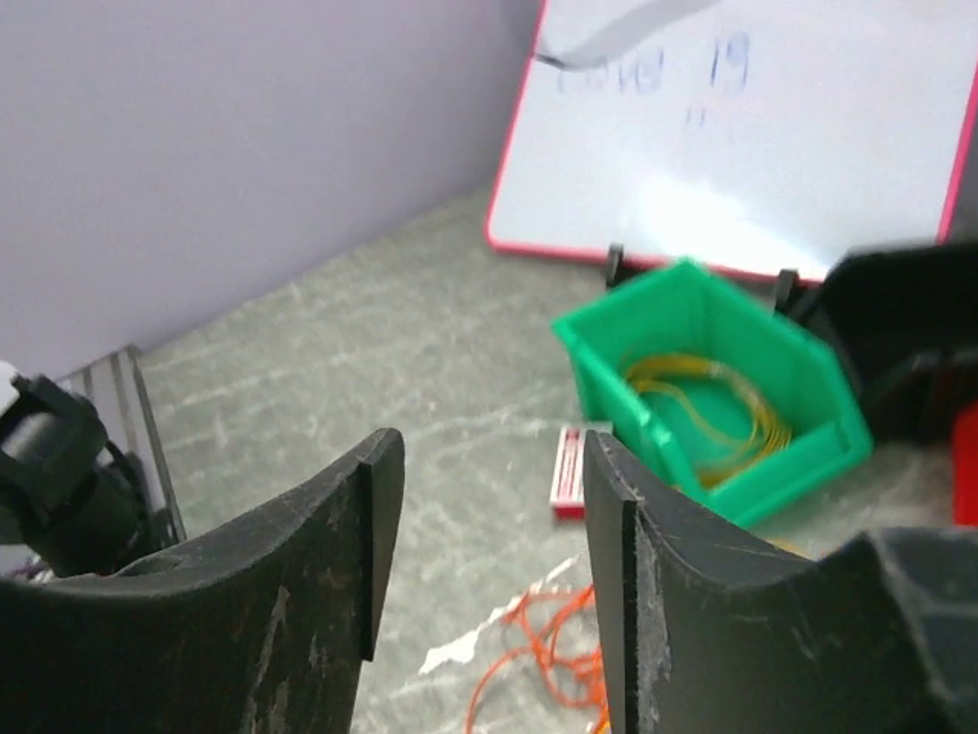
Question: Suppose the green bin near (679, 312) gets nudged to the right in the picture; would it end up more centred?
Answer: no

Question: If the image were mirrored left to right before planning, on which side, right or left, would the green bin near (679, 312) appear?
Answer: left

